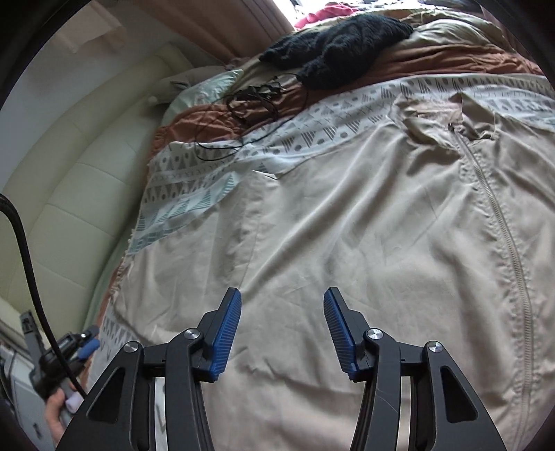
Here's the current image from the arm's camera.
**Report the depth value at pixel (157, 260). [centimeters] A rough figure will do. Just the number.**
41

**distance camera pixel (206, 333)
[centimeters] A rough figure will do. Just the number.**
8

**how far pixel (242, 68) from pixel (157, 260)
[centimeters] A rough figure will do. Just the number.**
81

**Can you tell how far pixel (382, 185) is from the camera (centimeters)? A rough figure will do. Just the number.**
21

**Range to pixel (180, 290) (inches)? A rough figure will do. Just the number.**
12

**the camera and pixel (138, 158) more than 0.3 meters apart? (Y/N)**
Y.

